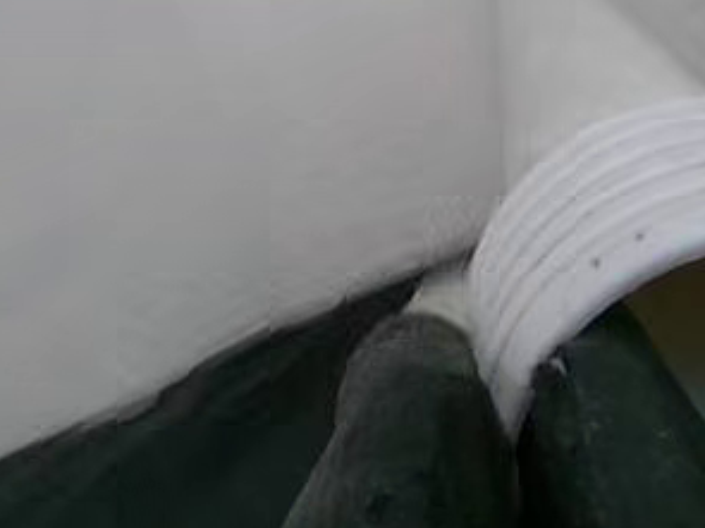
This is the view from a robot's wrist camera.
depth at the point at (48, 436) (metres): 0.718
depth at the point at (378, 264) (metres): 0.718
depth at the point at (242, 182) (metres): 0.688
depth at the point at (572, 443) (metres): 0.069
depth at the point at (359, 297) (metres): 0.718
